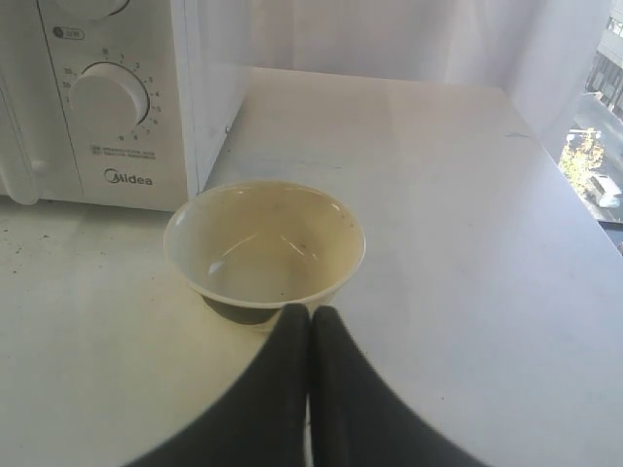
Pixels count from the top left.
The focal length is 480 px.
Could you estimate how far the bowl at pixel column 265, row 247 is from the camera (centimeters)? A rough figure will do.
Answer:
about 38 cm
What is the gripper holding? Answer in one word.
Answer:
Nothing
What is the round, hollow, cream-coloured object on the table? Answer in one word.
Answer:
Bowl
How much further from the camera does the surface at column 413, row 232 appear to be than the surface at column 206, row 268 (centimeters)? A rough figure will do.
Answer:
about 7 cm
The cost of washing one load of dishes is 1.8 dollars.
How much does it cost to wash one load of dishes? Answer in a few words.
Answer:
1.8 dollars
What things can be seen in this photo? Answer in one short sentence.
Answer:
A cream bowl, part of a white Midea appliance with dials, a pale tabletop and dark gripper fingers are in view.
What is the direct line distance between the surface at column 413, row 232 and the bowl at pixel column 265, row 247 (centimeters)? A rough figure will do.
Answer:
about 13 cm
